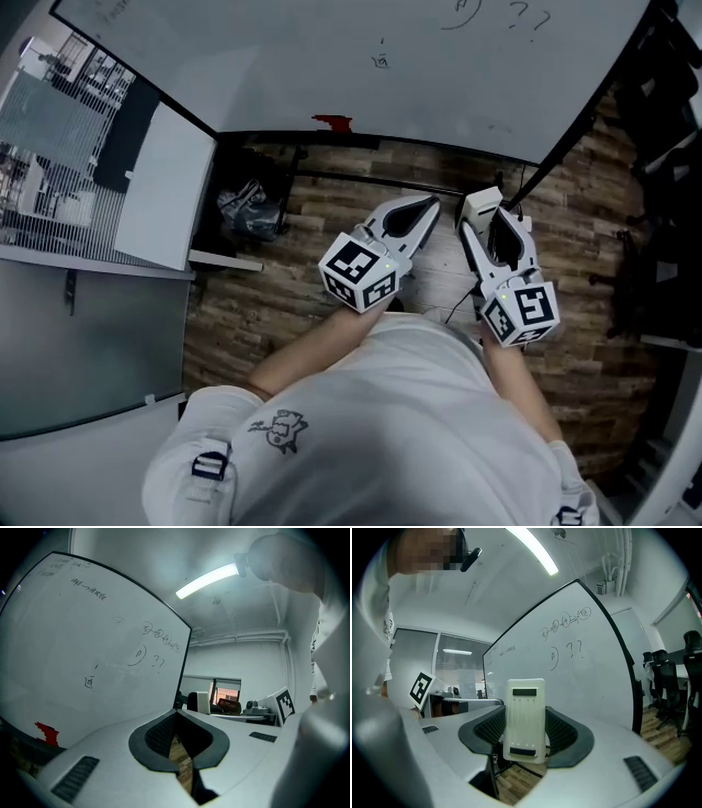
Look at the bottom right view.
How far off is the spot at column 564, row 656 from whoever took this picture (centimeters)?
37.1 cm
depth of the white eraser at column 525, row 719
Use centimeters.
9.2 cm
which is nearer, the spot at column 481, row 696 or the spot at column 535, row 687
the spot at column 535, row 687
Say the depth of the spot at column 471, row 636. Use centimeters.
156.3 cm
